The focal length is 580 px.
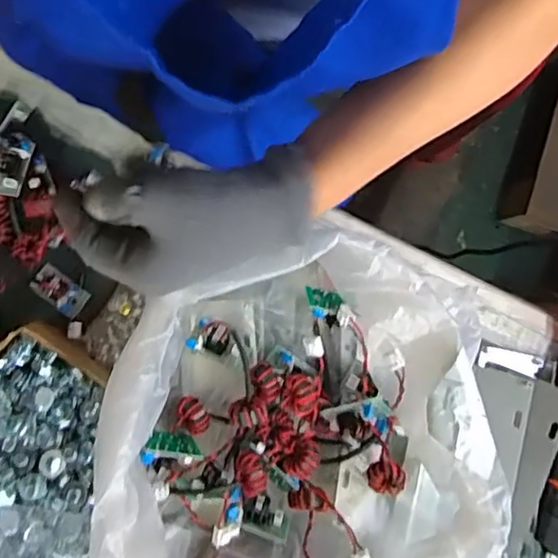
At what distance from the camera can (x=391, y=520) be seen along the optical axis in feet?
1.679

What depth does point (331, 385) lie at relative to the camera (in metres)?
0.506

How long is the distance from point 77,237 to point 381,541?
0.345m

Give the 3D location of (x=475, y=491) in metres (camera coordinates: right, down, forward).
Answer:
(0.126, 0.135, 0.432)

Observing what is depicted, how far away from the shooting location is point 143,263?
1.009 feet

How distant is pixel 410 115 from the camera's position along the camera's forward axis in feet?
1.031

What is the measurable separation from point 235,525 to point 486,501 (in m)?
0.183

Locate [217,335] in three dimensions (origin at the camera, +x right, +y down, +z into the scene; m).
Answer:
(-0.052, 0.041, 0.479)

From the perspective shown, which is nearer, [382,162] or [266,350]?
[382,162]

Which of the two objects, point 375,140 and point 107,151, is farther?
point 107,151

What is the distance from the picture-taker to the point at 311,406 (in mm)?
467

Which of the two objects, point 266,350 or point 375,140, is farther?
point 266,350

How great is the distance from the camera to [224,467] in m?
0.485

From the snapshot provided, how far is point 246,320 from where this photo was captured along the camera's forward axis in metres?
0.496

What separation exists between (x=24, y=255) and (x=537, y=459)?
47.6 cm

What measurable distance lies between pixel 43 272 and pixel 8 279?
0.097 ft

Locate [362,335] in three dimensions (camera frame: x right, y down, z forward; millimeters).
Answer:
(60, 38, 466)

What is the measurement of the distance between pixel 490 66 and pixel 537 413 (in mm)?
362

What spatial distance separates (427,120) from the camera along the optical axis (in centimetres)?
31.7

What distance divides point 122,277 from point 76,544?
0.263 m

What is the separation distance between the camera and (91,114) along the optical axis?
523 millimetres
